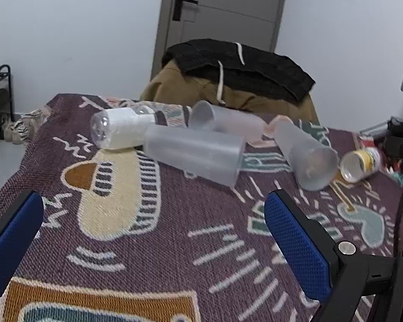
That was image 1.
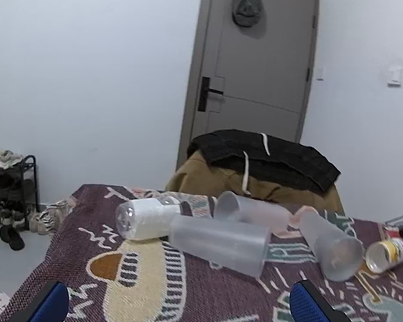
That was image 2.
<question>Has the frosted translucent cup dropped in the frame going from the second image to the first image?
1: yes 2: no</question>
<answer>2</answer>
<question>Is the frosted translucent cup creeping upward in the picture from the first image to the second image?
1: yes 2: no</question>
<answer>2</answer>
